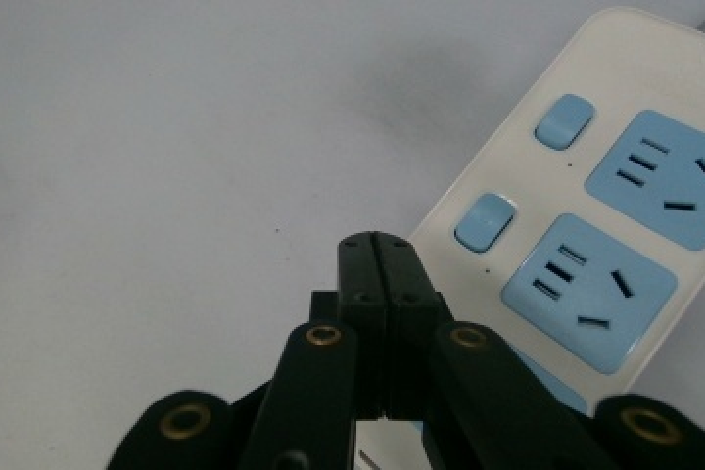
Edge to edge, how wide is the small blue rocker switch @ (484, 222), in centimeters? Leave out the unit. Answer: 1.2
